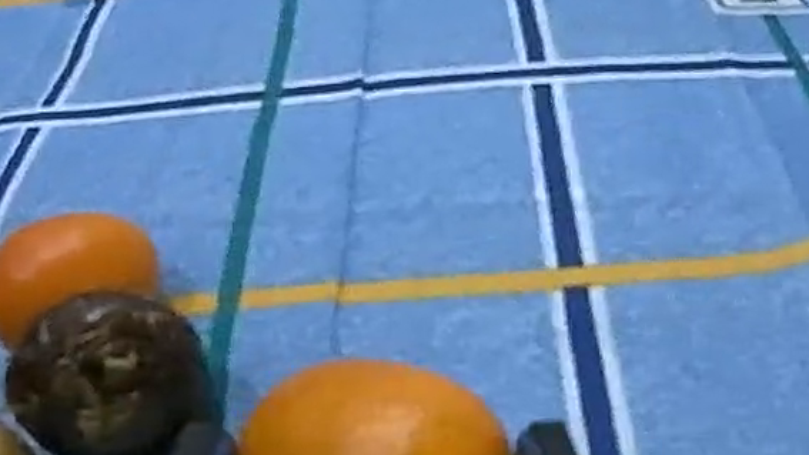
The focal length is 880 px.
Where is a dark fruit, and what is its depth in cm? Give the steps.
Pixel: (104, 382)
Endpoints: (68, 300), (145, 454)
Size in pixels = sqrt((145 - 68)^2 + (454 - 300)^2) = 172 px
True size ≈ 3.1 cm
Distance = focal length * true size / size in pixels = 880 * 3.1 / 172 = 15.9 cm
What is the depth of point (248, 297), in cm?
19.4
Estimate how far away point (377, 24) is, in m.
0.270
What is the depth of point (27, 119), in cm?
26.7
